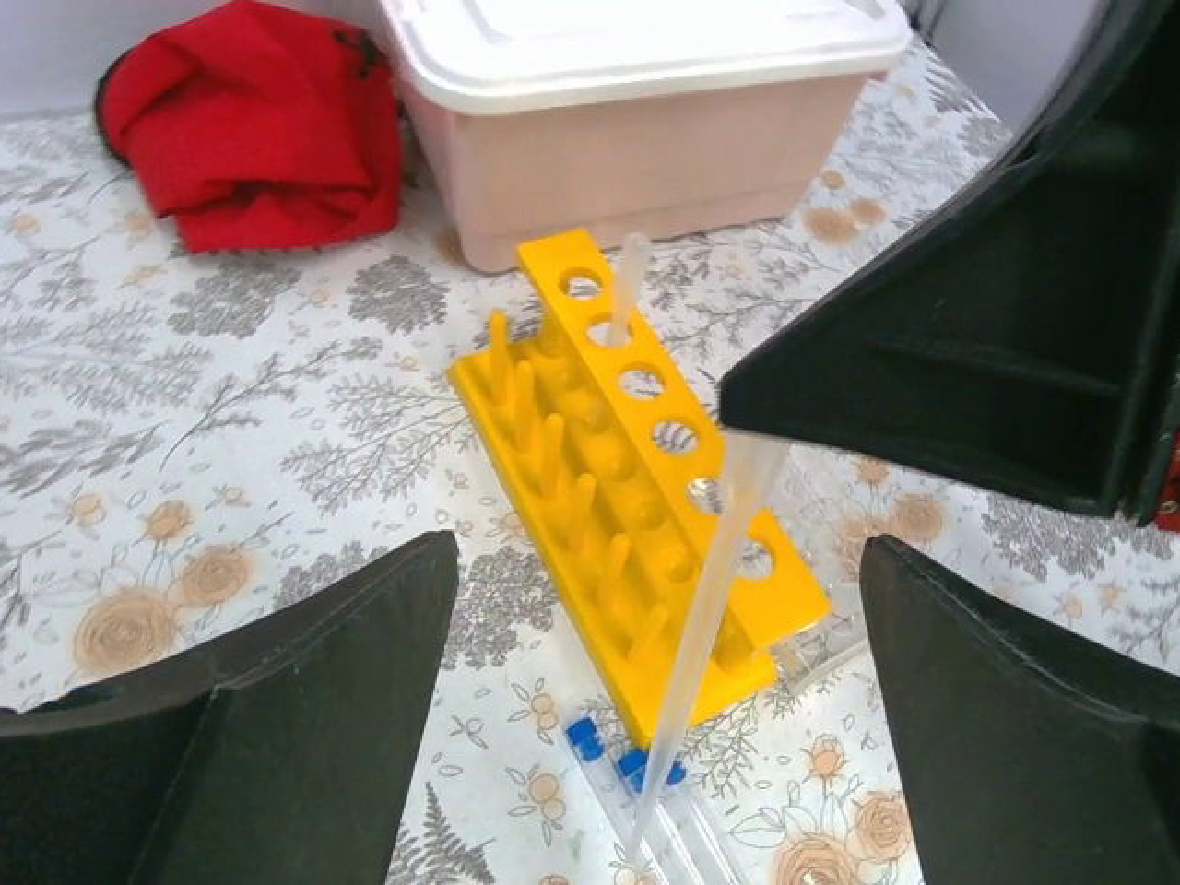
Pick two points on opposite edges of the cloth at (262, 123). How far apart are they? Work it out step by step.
Actual span: about 16.8 cm
Edge pixels: (101, 133), (397, 116)
Apparent span = sqrt((397 - 101)^2 + (133 - 116)^2) = 296 px
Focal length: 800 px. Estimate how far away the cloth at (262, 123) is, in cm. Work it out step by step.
Distance = focal length * actual span / apparent span = 800 * 16.8 / 296 = 45.4 cm
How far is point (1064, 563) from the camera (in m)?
0.464
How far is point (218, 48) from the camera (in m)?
0.456
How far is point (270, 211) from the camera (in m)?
0.456
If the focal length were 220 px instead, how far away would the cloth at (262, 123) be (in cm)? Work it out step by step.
Distance = focal length * actual span / apparent span = 220 * 16.8 / 296 = 12.5 cm
